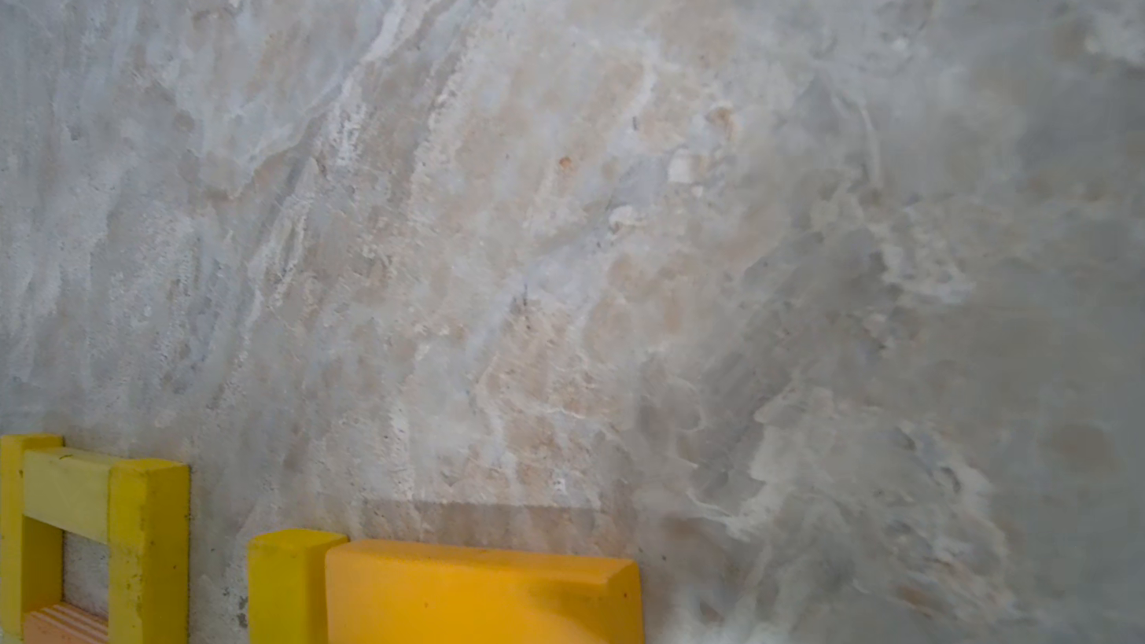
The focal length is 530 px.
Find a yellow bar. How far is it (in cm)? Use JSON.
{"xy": [149, 483], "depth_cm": 20.0}
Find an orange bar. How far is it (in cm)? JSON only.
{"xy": [64, 634], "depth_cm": 23.4}
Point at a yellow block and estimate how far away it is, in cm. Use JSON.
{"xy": [536, 620], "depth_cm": 11.6}
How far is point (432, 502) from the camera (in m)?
0.154
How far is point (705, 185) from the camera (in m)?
0.118
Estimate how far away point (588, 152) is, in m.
0.132
